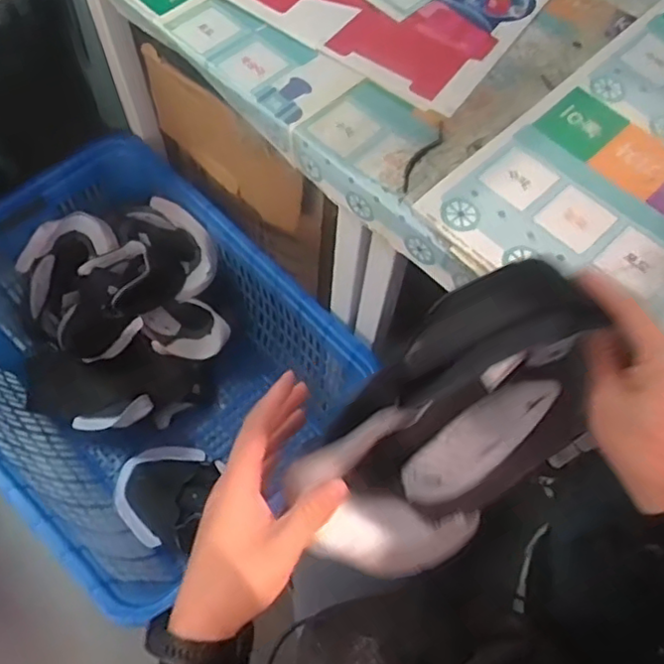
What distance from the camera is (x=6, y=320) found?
4.098 ft

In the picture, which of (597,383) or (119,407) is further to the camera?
(119,407)

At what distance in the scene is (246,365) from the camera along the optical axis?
1.360m

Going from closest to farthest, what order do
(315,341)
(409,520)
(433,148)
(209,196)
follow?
(409,520)
(433,148)
(315,341)
(209,196)

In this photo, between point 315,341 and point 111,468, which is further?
point 111,468

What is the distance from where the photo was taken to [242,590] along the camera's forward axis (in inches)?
15.36

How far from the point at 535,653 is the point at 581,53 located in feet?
2.194

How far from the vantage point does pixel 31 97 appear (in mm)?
2044

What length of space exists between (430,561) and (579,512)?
0.919 meters

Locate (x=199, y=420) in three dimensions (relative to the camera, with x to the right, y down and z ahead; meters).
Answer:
(-0.287, 0.188, 1.337)

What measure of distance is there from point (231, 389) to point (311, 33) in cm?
81.2

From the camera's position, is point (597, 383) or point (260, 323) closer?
point (597, 383)

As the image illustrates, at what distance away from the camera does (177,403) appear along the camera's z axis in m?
1.305

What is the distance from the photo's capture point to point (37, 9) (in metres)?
1.891

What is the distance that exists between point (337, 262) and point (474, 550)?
0.858m

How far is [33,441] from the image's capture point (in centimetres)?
115.2

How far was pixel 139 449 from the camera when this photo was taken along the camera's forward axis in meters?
1.299

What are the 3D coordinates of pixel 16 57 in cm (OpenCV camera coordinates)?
(-105.2, -91.5, 196.1)

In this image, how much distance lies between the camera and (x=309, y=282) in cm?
122.0

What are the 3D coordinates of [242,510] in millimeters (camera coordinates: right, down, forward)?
(-59, 115, 410)

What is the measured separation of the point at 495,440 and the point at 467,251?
0.189 meters

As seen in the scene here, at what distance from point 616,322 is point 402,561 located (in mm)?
252

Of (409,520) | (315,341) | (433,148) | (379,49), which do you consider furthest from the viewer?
(315,341)
